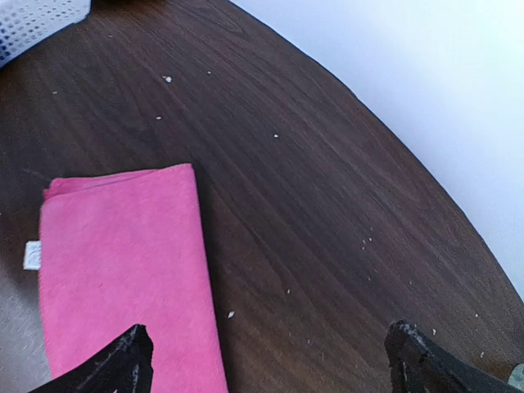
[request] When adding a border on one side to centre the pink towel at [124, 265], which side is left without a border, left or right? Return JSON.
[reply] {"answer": "right"}
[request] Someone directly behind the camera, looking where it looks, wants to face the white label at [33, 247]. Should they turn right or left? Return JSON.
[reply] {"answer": "left"}
